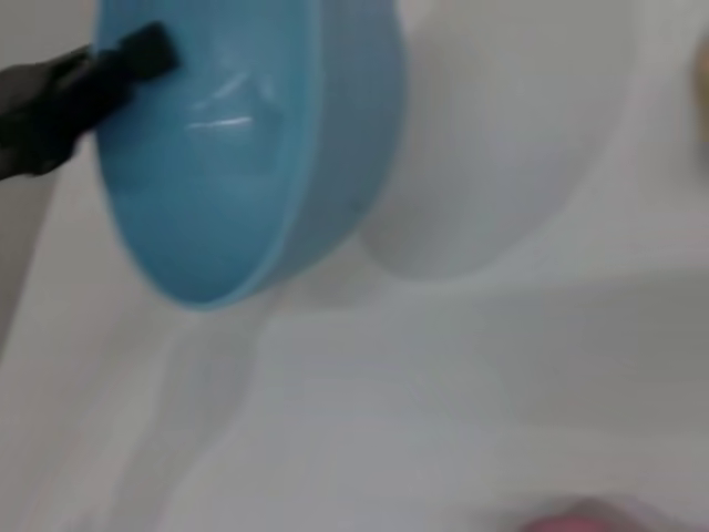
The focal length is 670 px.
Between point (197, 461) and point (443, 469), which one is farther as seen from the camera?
point (197, 461)

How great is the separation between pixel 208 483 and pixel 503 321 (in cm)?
19.3

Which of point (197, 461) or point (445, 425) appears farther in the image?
point (197, 461)

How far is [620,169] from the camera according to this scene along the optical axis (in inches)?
10.10

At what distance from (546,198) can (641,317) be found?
0.210 ft

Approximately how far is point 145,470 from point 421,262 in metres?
0.22

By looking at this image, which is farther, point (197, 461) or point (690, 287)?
point (197, 461)

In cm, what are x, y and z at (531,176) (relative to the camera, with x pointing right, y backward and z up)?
(7.1, -28.2, 3.8)

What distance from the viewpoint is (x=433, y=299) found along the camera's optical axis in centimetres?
29.6

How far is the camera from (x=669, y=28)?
0.845ft

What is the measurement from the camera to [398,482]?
28.0 cm

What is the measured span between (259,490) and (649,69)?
0.26m

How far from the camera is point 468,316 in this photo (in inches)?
11.11

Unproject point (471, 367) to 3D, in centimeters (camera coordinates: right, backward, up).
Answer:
(4.5, -27.4, -4.1)

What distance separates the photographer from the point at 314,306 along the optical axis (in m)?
0.35

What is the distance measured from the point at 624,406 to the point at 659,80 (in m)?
0.12

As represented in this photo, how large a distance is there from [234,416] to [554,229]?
200 mm

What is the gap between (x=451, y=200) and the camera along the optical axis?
30.6 cm

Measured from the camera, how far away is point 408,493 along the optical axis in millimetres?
275

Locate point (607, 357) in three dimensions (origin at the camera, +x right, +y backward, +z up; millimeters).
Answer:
(87, -239, -32)

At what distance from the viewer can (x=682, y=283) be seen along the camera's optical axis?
0.23 meters
